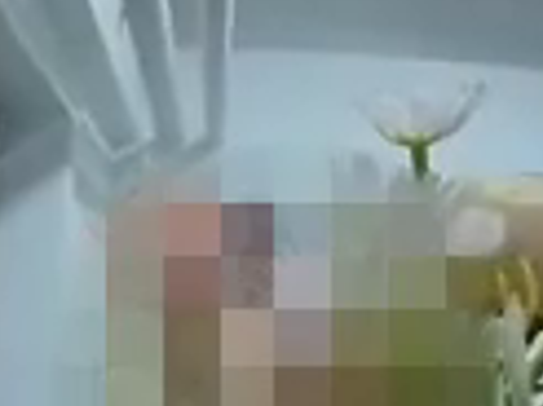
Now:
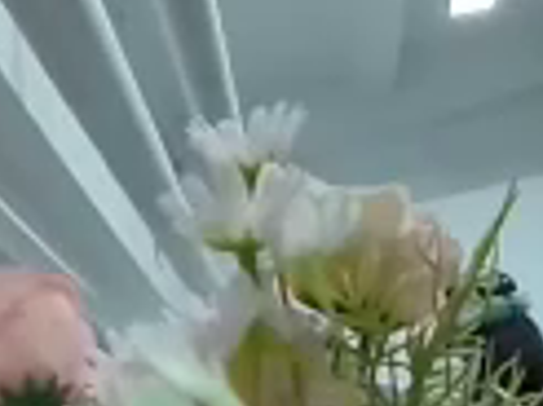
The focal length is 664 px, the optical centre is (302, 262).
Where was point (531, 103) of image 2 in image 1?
out of view
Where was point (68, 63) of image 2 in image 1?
out of view
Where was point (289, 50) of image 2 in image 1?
out of view
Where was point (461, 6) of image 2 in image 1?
out of view
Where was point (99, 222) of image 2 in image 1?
out of view
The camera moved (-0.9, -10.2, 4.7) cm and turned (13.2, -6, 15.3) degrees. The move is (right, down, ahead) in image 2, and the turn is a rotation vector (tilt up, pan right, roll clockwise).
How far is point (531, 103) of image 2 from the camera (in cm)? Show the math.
In image 1: out of view, so can't triangulate
Estimated depth ≈ 366.4 cm
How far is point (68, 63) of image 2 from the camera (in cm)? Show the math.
In image 1: out of view, so can't triangulate
Estimated depth ≈ 115.6 cm
